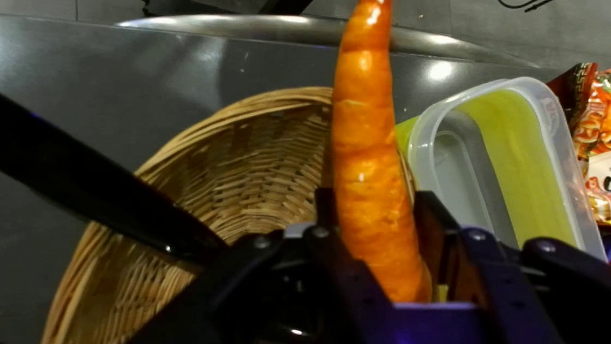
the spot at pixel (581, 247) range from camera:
25.8 cm
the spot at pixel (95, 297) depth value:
16.7 cm
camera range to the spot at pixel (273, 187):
22.7 cm
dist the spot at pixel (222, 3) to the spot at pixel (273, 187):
105.3 cm
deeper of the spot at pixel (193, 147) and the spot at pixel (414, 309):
the spot at pixel (193, 147)
